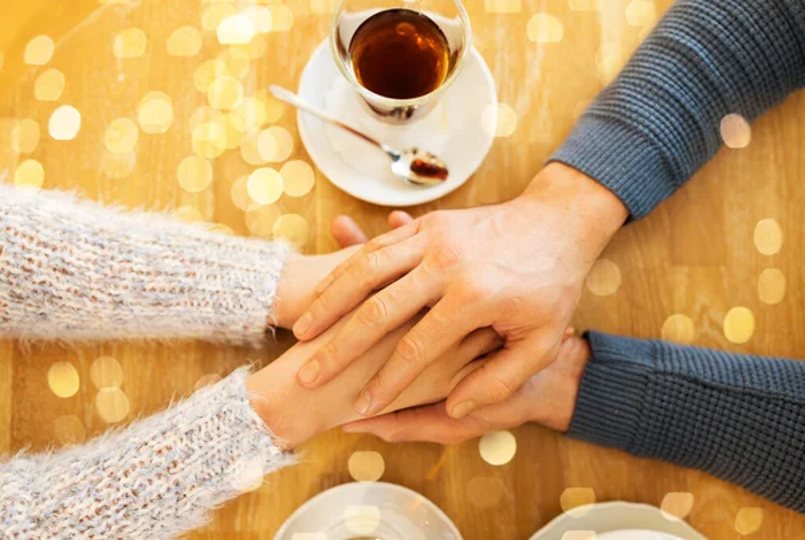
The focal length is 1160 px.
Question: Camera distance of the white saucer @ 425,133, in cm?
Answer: 80.6 centimeters.

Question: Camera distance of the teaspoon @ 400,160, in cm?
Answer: 79.9 centimeters.

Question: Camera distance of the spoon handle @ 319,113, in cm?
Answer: 79.9 centimeters.

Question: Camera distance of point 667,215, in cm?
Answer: 83.0 centimeters.

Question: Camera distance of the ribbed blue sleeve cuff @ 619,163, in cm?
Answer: 77.8 centimeters.

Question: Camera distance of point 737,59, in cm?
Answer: 77.8 centimeters.

